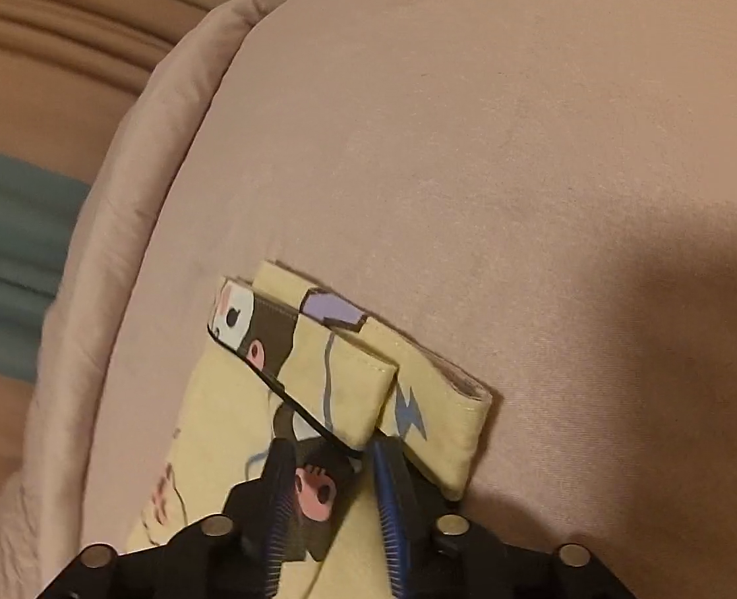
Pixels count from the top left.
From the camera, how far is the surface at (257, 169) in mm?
288 mm
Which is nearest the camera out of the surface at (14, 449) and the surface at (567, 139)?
The surface at (567, 139)
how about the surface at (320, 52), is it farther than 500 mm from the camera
No
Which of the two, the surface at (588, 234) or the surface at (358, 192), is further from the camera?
The surface at (358, 192)
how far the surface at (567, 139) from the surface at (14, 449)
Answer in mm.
1814 mm
